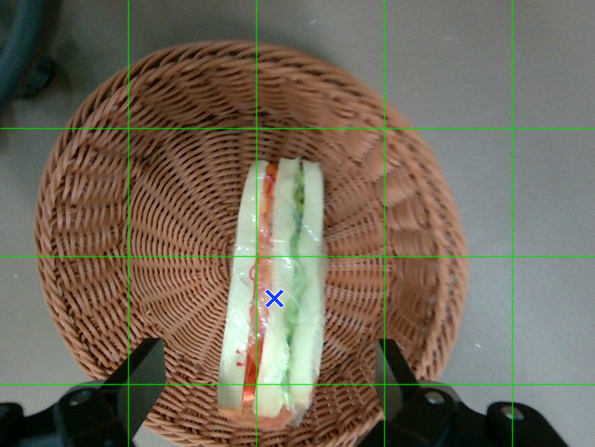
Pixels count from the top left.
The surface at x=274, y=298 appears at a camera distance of 19.6 centimeters.
